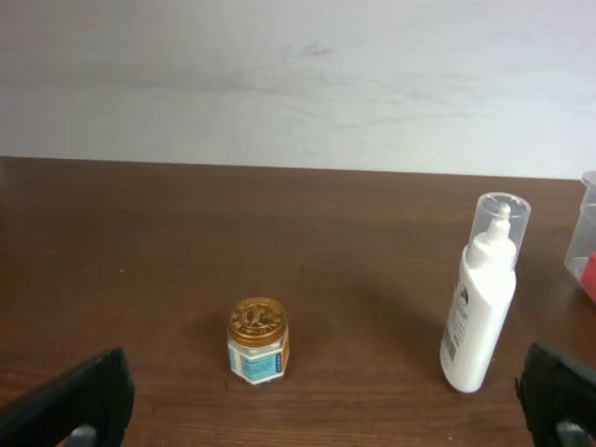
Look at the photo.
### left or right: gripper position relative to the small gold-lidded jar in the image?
right

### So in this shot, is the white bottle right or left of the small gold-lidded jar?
right

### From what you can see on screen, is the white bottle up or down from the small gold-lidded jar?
up

